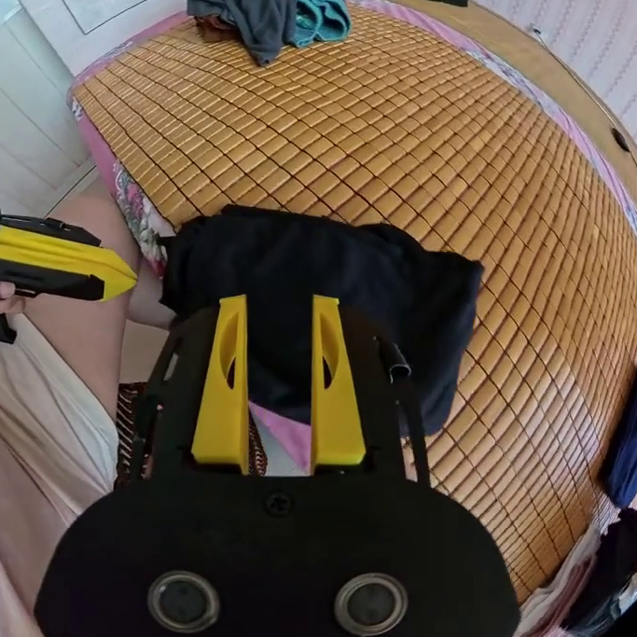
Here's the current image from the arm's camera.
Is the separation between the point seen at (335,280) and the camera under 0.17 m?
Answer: No
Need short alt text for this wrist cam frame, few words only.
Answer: Gripper over black garment on tiled mat
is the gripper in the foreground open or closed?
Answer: It's open, with a clear gap between the two fingers.
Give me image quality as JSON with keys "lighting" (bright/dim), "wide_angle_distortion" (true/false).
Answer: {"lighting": "bright", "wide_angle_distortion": true}
